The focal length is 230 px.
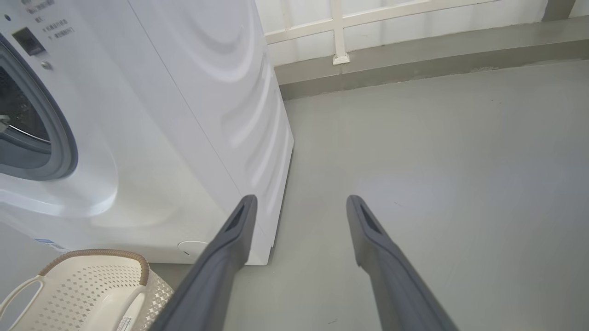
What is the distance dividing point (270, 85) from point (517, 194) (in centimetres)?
52.2

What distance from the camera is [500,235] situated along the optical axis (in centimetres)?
35.3

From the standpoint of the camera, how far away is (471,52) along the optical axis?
2.343 ft

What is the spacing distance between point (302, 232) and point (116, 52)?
1.312ft

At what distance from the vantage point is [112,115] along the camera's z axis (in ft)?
0.664

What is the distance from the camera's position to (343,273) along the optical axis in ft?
1.240

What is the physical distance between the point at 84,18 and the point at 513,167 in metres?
0.666

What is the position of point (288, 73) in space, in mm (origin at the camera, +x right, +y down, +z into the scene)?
(-24, -364, 891)

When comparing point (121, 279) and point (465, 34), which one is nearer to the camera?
point (121, 279)

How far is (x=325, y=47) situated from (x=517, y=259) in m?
0.840

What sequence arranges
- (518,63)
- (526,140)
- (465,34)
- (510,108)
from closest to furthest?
(526,140)
(510,108)
(518,63)
(465,34)

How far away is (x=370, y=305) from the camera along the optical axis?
0.332 m

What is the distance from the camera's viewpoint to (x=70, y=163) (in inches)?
11.53

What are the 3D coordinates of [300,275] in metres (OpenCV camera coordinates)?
(0.011, 0.195, 0.396)

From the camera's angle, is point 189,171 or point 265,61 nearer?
point 189,171

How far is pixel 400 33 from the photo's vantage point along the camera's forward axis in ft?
2.822

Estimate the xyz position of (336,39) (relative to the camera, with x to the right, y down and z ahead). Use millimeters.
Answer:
(149, -447, 793)

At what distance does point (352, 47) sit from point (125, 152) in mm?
916

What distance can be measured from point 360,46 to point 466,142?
0.587m

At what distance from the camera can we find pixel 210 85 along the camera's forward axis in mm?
283

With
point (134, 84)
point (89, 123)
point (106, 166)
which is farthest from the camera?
point (106, 166)

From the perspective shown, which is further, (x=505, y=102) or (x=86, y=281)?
(x=505, y=102)

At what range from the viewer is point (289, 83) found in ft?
2.752
